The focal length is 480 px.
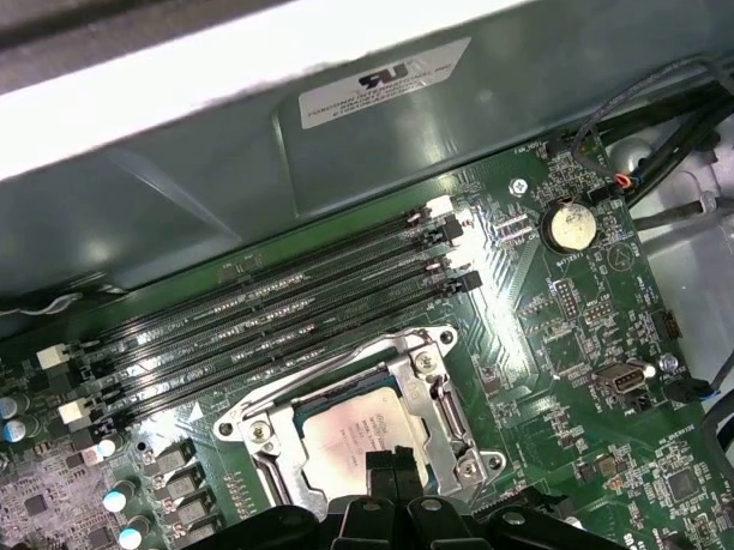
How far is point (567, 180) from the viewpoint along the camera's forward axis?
20.3cm

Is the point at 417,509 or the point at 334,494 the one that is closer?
the point at 417,509

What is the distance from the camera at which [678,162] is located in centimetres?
21.6

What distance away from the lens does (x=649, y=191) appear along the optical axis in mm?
218

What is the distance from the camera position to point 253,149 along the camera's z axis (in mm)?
89

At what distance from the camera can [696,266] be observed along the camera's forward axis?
0.733 ft

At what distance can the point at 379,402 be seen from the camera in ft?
0.597

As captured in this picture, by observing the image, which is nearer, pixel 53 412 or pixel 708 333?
pixel 53 412

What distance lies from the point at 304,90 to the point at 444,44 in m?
0.024

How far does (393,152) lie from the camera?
5.30 inches

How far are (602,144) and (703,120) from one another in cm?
5.3

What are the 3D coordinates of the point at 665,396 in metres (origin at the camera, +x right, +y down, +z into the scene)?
(0.129, 0.053, 0.204)

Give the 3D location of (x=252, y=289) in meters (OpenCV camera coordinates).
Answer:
(-0.044, 0.006, 0.185)

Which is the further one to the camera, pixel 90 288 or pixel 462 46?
pixel 90 288

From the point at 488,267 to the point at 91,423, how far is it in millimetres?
160

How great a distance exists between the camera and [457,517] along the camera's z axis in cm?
10.6

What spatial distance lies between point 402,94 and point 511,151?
12.2 centimetres
